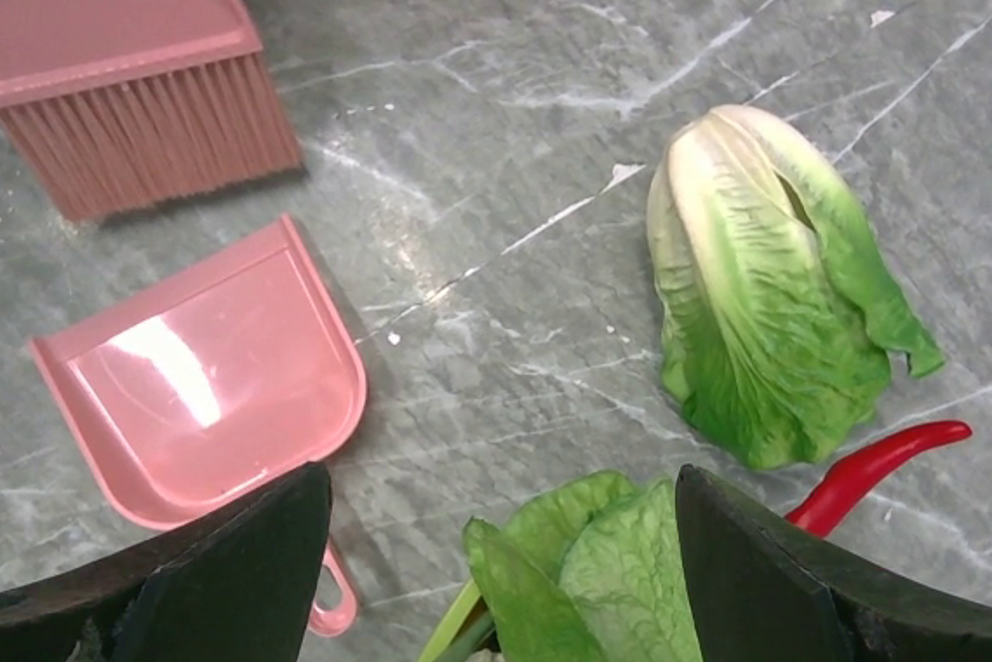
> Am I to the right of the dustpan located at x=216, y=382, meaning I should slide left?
Yep.
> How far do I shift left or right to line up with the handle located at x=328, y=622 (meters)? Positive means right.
-0.090
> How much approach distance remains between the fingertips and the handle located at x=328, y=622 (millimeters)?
45
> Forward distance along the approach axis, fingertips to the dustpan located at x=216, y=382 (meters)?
0.155
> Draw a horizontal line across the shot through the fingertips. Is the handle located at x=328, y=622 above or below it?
Below.
